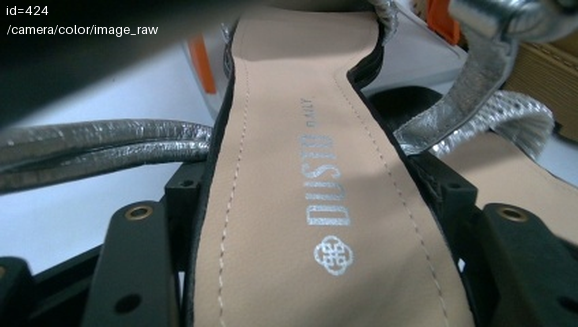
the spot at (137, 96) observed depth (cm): 21.1
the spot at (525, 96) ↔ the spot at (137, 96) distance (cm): 24.9
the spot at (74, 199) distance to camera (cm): 15.7
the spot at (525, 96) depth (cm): 16.9
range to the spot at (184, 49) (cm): 25.0
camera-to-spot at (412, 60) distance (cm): 25.8
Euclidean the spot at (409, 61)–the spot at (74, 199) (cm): 26.3
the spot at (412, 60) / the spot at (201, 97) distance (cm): 18.2
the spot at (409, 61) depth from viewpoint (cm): 25.5
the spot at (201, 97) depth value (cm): 21.7
